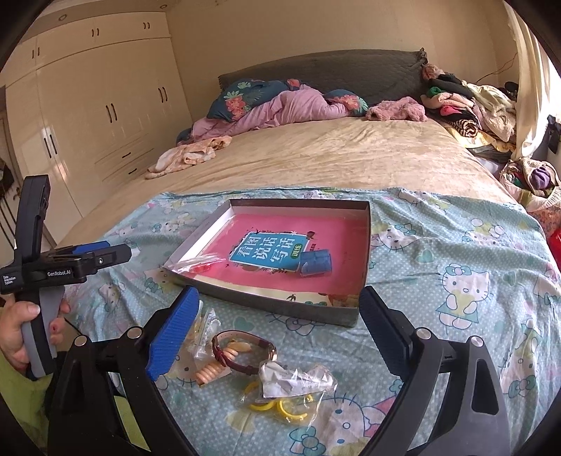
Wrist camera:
For this image, determine the depth of the surface at (209, 289).
approx. 275 mm
What is the distance between the camera and the surface at (355, 355)?
approx. 194 mm
Range to the surface at (133, 138)?
approx. 1858 mm
Q: distance between the surface at (209, 289) and the surface at (353, 154)?
approx. 624 mm
